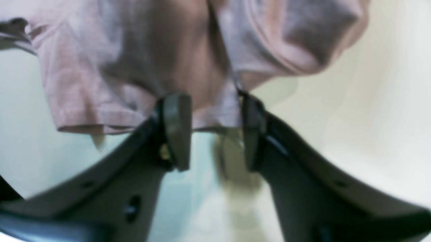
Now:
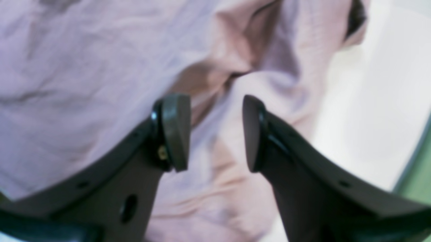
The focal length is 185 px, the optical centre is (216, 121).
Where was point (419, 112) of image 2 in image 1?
out of view
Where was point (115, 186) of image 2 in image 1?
on the gripper
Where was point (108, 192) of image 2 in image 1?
on the gripper
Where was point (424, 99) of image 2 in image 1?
out of view
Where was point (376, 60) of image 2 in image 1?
out of view
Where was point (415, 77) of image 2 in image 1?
out of view
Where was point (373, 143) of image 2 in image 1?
out of view
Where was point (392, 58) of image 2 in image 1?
out of view
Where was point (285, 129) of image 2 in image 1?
on the gripper
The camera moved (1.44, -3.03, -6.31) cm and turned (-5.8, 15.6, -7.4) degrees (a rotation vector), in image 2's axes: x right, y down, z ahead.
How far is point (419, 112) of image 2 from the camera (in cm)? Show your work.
Match in image 1: out of view, so can't triangulate
Estimated depth ≈ 19.2 cm
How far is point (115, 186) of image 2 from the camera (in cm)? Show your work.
Match in image 1: it moves with the camera, so can't triangulate
Estimated depth ≈ 6.0 cm
